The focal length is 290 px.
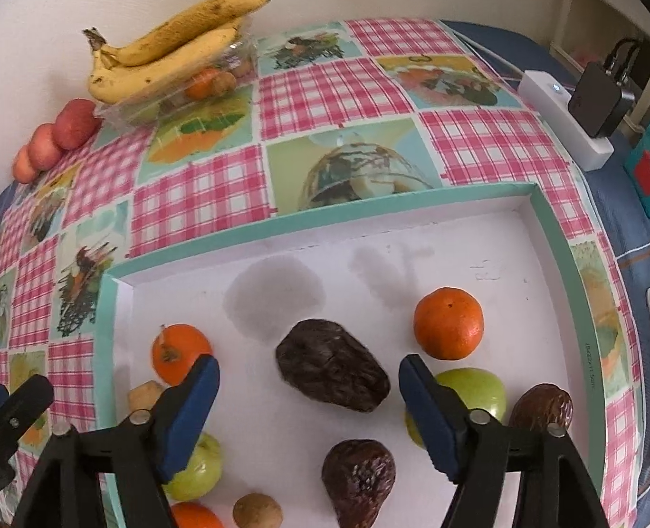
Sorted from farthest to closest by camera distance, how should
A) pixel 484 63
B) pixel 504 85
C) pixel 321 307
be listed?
pixel 484 63
pixel 504 85
pixel 321 307

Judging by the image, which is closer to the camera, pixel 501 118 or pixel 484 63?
pixel 501 118

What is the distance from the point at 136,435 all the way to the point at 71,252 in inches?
10.16

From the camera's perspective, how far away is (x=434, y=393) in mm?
81

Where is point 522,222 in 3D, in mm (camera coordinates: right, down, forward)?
(133, -30, 163)

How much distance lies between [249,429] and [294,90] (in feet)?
0.884

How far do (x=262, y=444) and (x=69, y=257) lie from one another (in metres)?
0.255

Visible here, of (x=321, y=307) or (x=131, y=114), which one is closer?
(x=321, y=307)

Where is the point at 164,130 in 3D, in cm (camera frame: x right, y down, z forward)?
(-16.2, -14.1, 24.5)

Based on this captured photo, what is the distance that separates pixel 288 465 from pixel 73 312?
0.729ft

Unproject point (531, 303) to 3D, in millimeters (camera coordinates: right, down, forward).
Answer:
(126, 22, 144)

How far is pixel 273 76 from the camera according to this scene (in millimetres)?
258

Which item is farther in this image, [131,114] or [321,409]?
[131,114]

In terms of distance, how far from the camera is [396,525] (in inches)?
4.20

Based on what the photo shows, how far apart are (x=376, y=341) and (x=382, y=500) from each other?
0.083 metres

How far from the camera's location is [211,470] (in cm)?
10.8

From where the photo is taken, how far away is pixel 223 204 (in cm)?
19.6

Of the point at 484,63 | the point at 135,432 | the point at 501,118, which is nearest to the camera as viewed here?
the point at 135,432

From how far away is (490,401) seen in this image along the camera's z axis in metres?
0.101

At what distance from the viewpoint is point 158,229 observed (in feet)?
0.653

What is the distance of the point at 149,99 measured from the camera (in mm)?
221

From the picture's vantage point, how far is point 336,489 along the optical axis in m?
0.099

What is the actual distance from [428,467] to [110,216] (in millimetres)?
307
